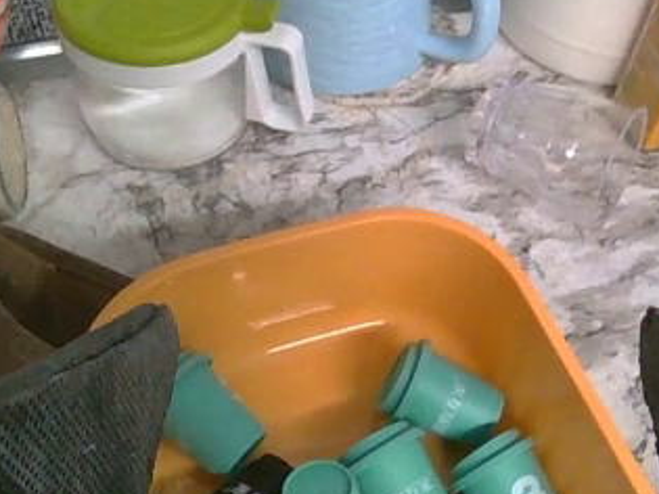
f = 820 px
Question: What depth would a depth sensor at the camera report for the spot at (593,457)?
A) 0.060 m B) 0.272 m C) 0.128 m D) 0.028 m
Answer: B

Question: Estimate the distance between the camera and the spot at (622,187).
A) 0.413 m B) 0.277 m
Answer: A

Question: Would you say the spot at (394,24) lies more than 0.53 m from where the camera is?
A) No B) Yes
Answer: A

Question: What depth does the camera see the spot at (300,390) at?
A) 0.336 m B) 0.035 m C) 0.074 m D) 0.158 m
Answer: A

